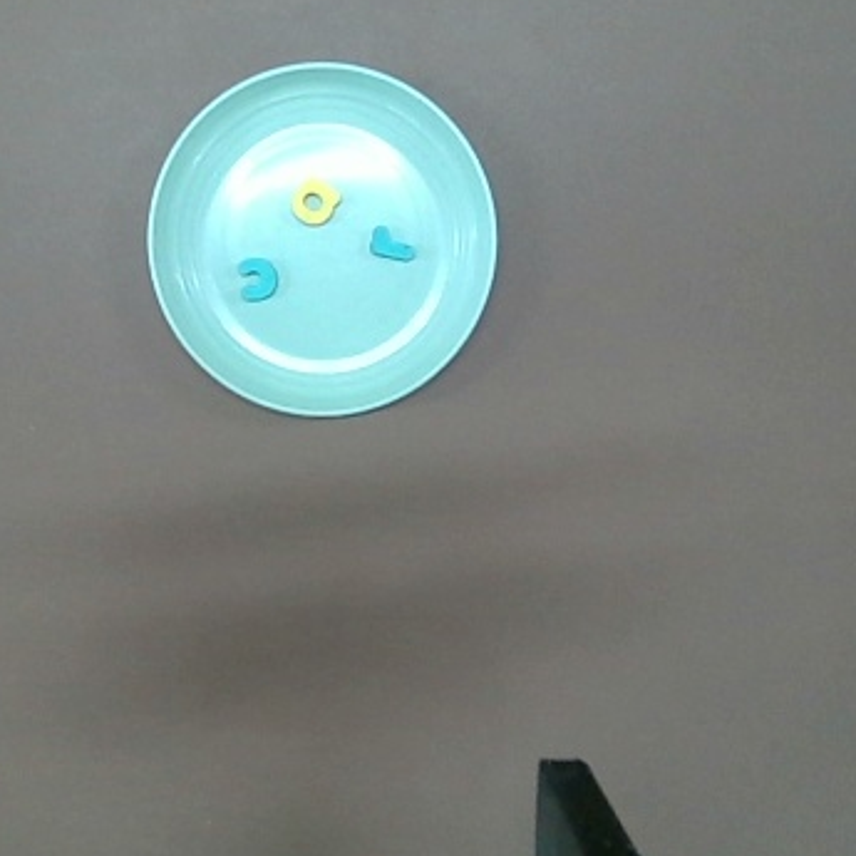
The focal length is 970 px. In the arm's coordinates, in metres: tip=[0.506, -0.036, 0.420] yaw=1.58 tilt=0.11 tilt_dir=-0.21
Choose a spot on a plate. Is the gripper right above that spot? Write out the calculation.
Plate: pixel (323, 227)
Going straight down, the gripper lands at: (316, 389)
Error right in the picture ≈ 0.006 m
Error up in the picture ≈ 0.094 m
Picture right, in the arm's axes = (cos(yaw), sin(yaw)) = (cos(1.58), sin(1.58)) = (-0.009, 1.000)
Picture up, in the arm's axes = (-sin(yaw), cos(yaw)) = (-1.000, -0.009)
Move = error right · picture right + error up · picture up = 0.006 · (-0.009, 1.000) + 0.094 · (-1.000, -0.009) = (-0.094, 0.005) m
Goal = tip + move = (0.506, -0.036) + (-0.094, 0.005) = (0.412, -0.031) m
Length of the move = √((-0.094)² + 0.005²) = 0.094 m
Lined up (within 0.02 m)? 0.094 ≥ 0.02, so no
